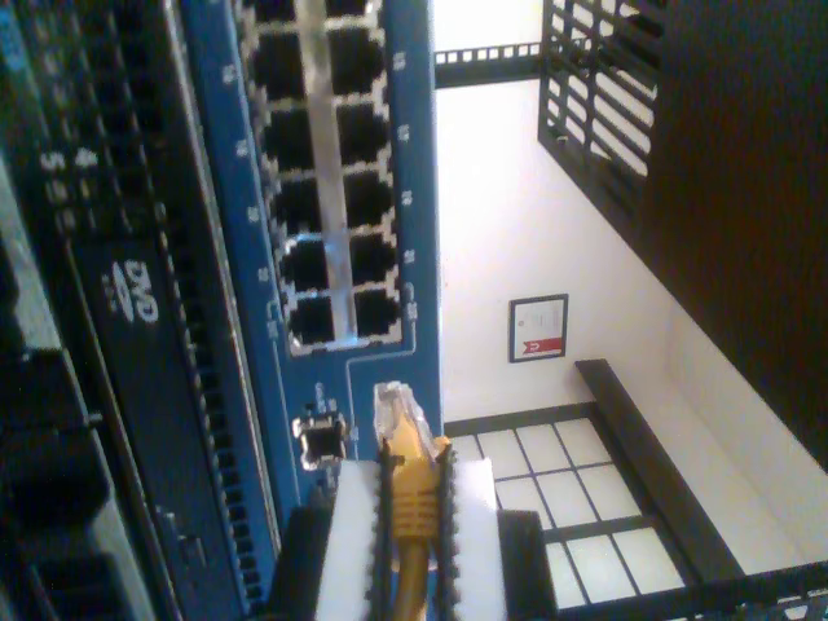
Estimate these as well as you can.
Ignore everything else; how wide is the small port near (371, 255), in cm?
1.0 cm.
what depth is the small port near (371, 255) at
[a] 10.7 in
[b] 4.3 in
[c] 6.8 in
c
